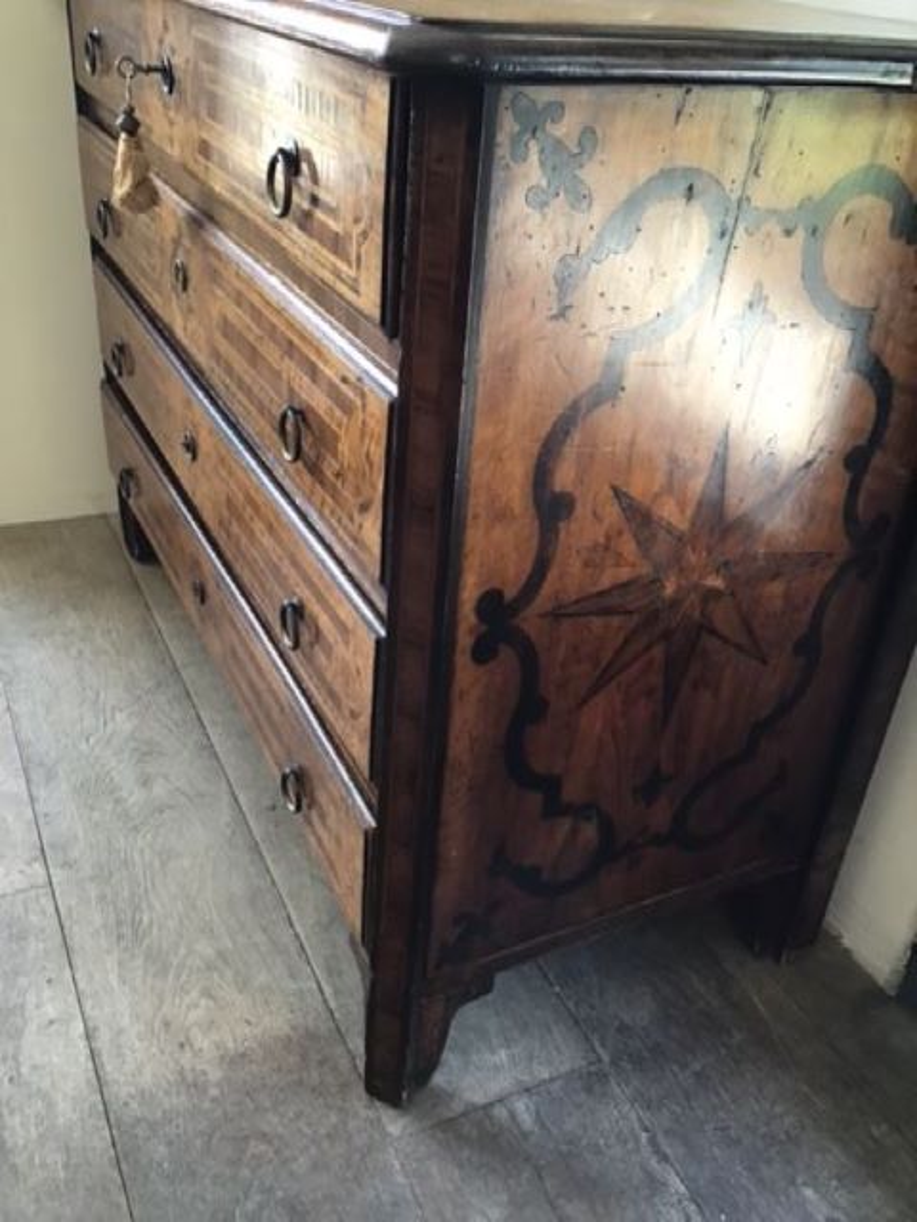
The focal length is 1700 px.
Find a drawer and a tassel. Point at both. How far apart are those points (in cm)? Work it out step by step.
Drawer: at (249, 669), depth ≈ 170.1 cm
Tassel: at (132, 168), depth ≈ 161.9 cm
Difference in the image plane ≈ 48.9 cm
Depth difference = 170.1 - 161.9 = 8.2 cm
Distance = sqrt(difference in the image plane^2 + depth difference^2) = sqrt(48.9^2 + 8.2^2) = 49.6 cm
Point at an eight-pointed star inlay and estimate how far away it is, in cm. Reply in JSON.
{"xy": [690, 579], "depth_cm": 139.3}
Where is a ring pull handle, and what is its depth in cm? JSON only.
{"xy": [281, 178], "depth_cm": 133.4}
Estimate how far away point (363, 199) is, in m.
1.20
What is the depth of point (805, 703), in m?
1.53
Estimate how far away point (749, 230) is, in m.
1.24
